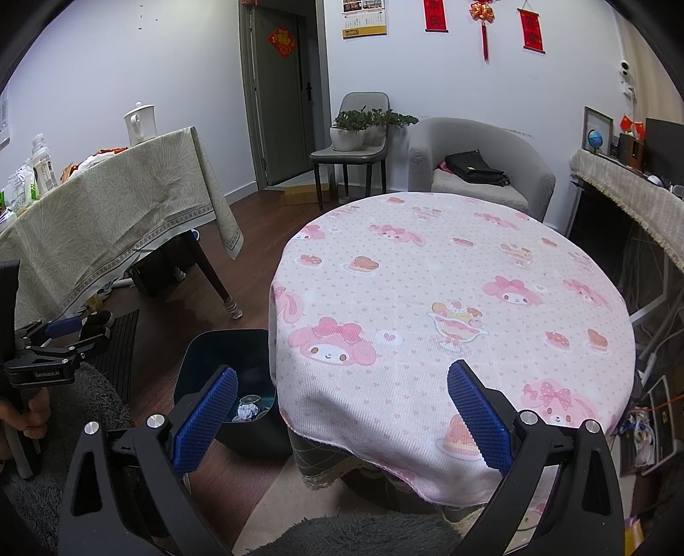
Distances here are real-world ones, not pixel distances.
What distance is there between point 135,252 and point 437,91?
5.747 feet

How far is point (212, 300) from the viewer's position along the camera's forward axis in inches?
42.70

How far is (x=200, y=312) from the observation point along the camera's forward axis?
1026 mm

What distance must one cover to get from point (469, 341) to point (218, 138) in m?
2.34

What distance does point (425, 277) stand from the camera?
27.0 cm

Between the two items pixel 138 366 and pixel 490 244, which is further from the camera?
pixel 138 366

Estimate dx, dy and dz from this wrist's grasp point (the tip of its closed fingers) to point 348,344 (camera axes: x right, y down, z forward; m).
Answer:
(0.005, 0.008, 0.077)

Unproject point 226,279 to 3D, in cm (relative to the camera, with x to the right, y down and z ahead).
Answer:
(-56.2, -4.6, 120.3)

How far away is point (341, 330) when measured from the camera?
0.717ft

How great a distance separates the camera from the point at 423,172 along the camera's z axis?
1013mm

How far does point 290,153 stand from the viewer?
249.4 cm

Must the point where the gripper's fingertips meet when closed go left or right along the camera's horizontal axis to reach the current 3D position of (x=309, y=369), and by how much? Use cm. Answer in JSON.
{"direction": "left", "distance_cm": 2.5}

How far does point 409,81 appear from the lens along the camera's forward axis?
4.113ft

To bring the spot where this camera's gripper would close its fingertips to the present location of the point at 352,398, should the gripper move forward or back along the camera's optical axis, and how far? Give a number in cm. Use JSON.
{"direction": "forward", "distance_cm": 3.9}

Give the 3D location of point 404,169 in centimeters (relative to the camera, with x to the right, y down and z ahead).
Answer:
(43.6, -82.9, 165.5)

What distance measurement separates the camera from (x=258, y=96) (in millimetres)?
1855

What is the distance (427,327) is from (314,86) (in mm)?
3155

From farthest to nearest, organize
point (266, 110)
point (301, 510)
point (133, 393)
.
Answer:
point (266, 110), point (133, 393), point (301, 510)

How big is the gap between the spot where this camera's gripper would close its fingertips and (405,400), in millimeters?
67

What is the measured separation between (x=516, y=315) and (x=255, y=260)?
4.205 ft

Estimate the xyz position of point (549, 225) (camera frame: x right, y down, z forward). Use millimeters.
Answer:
(1414, -433, 1336)

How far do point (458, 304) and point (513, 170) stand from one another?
51.68 inches

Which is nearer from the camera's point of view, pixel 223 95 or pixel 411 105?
pixel 411 105

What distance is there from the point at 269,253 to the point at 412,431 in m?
1.33

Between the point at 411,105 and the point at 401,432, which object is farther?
the point at 411,105

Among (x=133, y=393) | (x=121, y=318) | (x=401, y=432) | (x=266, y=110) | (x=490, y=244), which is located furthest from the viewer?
(x=266, y=110)

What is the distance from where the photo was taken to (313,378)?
185 mm
